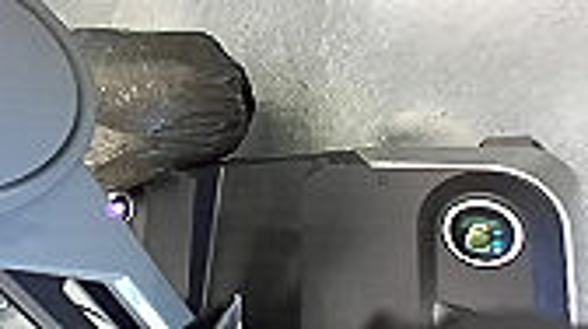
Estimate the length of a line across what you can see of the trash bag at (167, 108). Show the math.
Actual size ≈ 19.3 cm
Edges: (161, 33), (172, 169)
Size in the image = sqrt((172 - 161)^2 + (169 - 33)^2) = 136 px
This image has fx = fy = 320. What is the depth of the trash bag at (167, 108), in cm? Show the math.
Depth = focal length * actual size / size in the image = 320 * 19.3 / 136 = 45.4 cm
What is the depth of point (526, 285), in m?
0.228
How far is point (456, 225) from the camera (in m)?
0.250
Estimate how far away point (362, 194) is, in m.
0.311
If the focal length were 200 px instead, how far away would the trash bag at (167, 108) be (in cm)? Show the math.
Depth = focal length * actual size / size in the image = 200 * 19.3 / 136 = 28.4 cm
